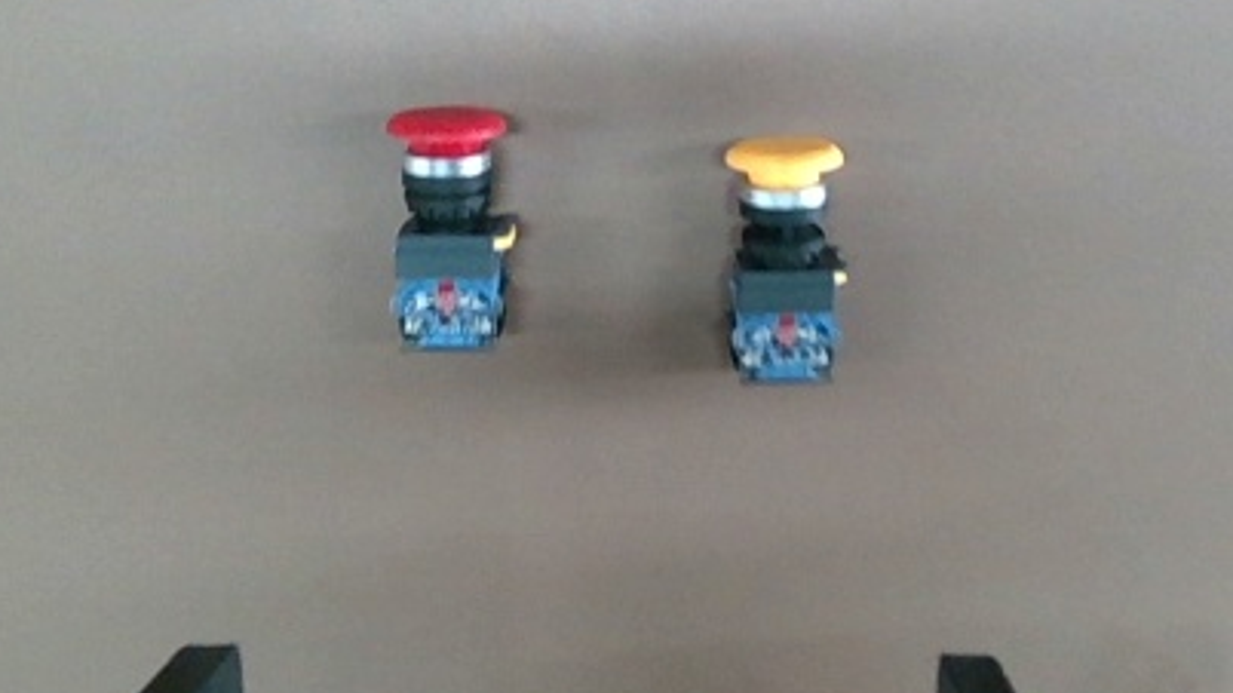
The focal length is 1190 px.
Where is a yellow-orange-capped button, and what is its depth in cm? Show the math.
Position in the image: (777, 164)
Endpoints: (728, 164), (841, 164)
Size in the image = 841 - 728 = 113 px
Actual size ≈ 3.7 cm
Depth = focal length × actual size / size in the image = 1190 × 3.7 / 113 = 39.0 cm
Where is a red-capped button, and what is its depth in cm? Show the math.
Position in the image: (430, 127)
Endpoints: (391, 131), (504, 131)
Size in the image = 504 - 391 = 113 px
Actual size ≈ 3.6 cm
Depth = focal length × actual size / size in the image = 1190 × 3.6 / 113 = 37.9 cm
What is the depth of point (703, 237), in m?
0.420
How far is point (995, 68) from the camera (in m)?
0.410
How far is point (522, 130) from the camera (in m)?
0.409
